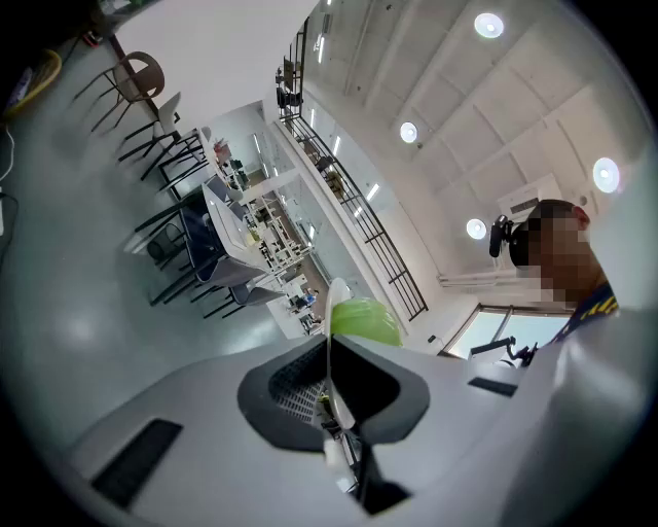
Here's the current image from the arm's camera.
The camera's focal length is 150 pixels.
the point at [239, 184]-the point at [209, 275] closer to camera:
the point at [209, 275]
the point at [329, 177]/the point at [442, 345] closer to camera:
the point at [442, 345]
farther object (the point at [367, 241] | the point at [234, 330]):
the point at [367, 241]
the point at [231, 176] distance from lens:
6.08 meters
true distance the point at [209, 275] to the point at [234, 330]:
1.03 meters
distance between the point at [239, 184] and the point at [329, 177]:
4.37 meters
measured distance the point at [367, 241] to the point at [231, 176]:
6.83 meters
